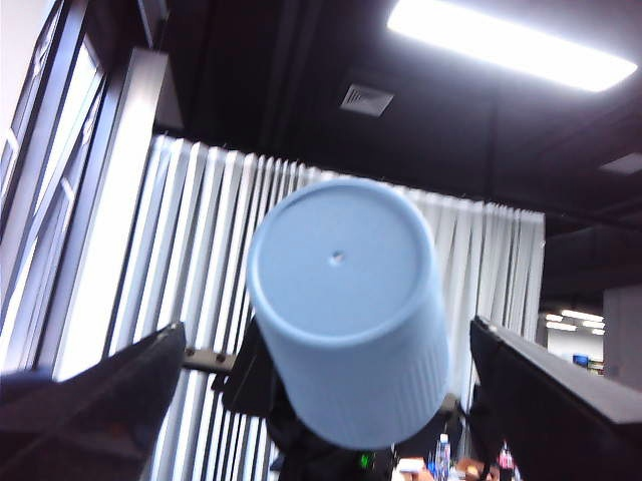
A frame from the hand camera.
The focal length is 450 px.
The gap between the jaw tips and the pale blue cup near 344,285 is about 15 mm.
